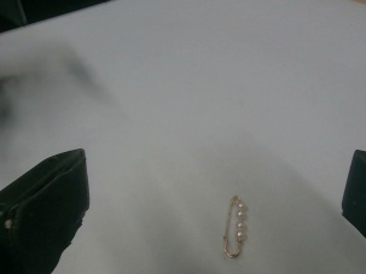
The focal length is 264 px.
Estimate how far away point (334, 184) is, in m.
0.169
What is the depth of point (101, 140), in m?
0.213
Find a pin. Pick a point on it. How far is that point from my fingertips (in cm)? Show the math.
Where the fingertips would meet: at (208, 160), depth ≈ 11.2 cm
Pin: at (234, 234), depth ≈ 15.3 cm
Forward = object depth - fingertip depth = 15.3 - 11.2 = 4.1 cm
Right of the fingertips ≈ 1.9 cm
Down from the fingertips ≈ 4.6 cm
Total distance = √(forward² + right² + down²) = √(4.1² + 1.9² + 4.6²) = 6.4 cm
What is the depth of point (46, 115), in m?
0.241
